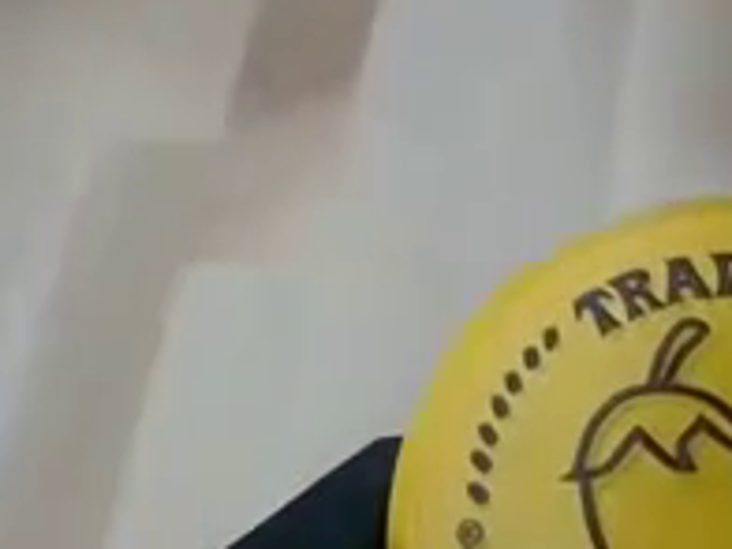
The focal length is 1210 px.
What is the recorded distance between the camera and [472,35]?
42.6 centimetres

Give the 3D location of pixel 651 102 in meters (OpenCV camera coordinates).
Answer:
(0.094, -0.057, 0.390)

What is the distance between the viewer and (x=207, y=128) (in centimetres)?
44.3

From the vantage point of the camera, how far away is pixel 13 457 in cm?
40.4

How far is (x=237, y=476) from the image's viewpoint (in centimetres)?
37.6

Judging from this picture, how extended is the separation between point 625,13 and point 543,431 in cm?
35.4

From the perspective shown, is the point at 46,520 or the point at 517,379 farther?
the point at 46,520

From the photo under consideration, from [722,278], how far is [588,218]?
0.30 meters

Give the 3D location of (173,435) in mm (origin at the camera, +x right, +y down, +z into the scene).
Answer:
(-58, 50, 390)

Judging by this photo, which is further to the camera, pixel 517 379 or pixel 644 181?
pixel 644 181

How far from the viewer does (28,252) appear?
0.44 meters

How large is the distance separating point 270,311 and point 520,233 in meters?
0.08

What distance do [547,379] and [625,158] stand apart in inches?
12.36

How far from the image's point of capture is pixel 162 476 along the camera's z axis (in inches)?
15.13

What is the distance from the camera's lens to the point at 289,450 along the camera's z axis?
1.229 ft

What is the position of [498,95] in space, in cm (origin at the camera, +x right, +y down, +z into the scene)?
(4.6, -6.1, 41.0)

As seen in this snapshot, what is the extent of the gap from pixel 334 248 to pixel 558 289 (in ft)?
1.05

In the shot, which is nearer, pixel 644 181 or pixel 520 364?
pixel 520 364

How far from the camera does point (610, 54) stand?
404 mm

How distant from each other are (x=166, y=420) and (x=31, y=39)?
17.9 centimetres

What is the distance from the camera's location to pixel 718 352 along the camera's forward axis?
0.259ft
